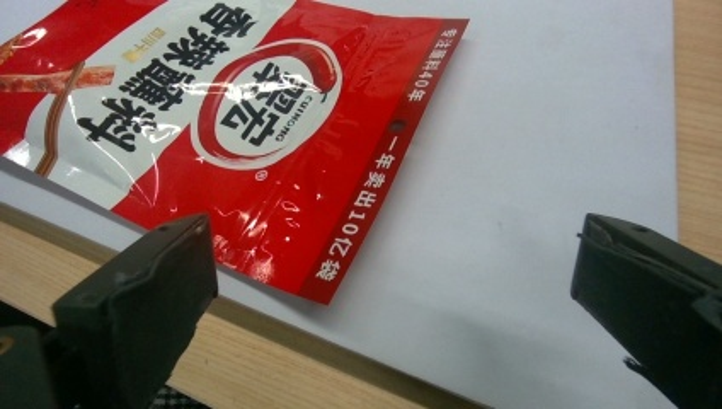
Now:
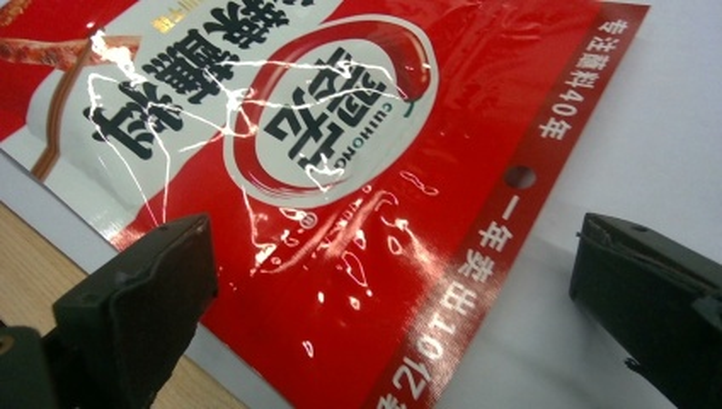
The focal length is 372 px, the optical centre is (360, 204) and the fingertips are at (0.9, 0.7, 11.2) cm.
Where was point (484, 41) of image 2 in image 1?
[370, 50]
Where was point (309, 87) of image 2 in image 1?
[250, 91]
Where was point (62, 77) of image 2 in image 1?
[54, 99]
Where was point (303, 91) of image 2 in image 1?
[246, 94]
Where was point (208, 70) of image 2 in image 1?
[171, 87]
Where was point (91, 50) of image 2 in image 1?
[76, 77]
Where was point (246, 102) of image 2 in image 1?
[205, 106]
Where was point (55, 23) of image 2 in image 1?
[43, 60]
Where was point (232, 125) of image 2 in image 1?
[195, 122]
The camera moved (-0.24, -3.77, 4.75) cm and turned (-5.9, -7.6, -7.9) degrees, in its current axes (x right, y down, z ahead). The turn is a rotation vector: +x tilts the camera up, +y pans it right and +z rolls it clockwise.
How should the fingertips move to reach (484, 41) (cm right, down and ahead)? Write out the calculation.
Match in image 1: (370, 50)
Lens distortion: small
Corrected for the turn = (370, 50) rotated by (5.9, 7.6, 7.9) degrees = (447, 7)
Disparity in x = 447 - 484 = -37 px
Pixels from centre = 447 - 360 = 87 px
Depth = (focal length * move right - pixels from centre * move ahead) / disparity = (372 * (-0.24) - 87 * 4.75) / (-37) = (-89.28 - 413.25) / (-37) = -502.53 / (-37) = 13.6 cm
Right of the camera = (x - centre x) * depth / focal length = (484 - 360) * 13.6 / 372 = 4.5 cm
Down from the camera = (y - centre y) * depth / focal length = (41 - 204) * 13.6 / 372 = -6.0 cm
From the fingertips = (right, down, depth) - fingertips = (4.5, -6.0, 13.6) - (0.9, 0.7, 11.2) = (3.6, -6.7, 2.4) cm
Between the fingers? no
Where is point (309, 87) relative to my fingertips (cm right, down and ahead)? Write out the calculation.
Match in image 1: (250, 91)
Lens distortion: small
Corrected for the turn = (250, 91) rotated by (5.9, 7.6, 7.9) degrees = (318, 40)
Disparity in y = 40 - 87 = -47 px
Pixels from centre = 40 - 204 = -164 px
Depth = (focal length * move down - pixels from centre * move ahead) / disparity = (372 * (-3.77) - (-164) * 4.75) / (-47) = (-1402.44 - (-779)) / (-47) = -623.44 / (-47) = 13.3 cm
Right of the camera = (x - centre x) * depth / focal length = (309 - 360) * 13.3 / 372 = -1.8 cm
Down from the camera = (y - centre y) * depth / focal length = (87 - 204) * 13.3 / 372 = -4.2 cm
From the fingertips = (right, down, depth) - fingertips = (-1.8, -4.2, 13.3) - (0.9, 0.7, 11.2) = (-2.7, -4.9, 2.1) cm
Between the fingers? no
